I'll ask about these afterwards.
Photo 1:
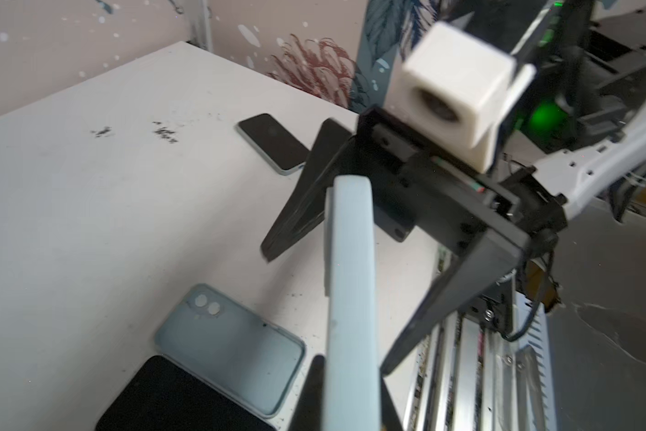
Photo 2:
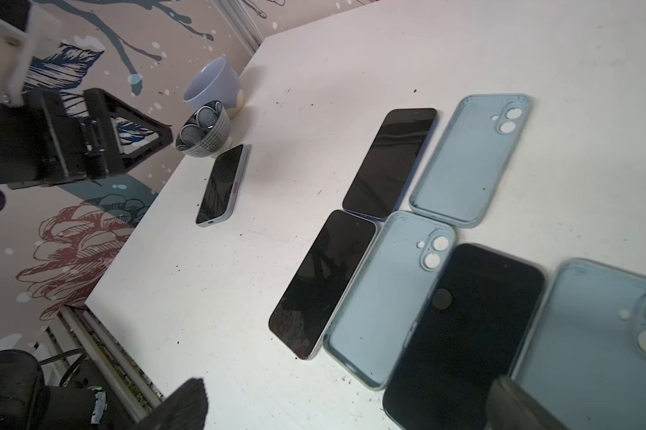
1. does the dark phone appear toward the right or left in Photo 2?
right
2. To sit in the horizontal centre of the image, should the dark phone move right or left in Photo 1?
right
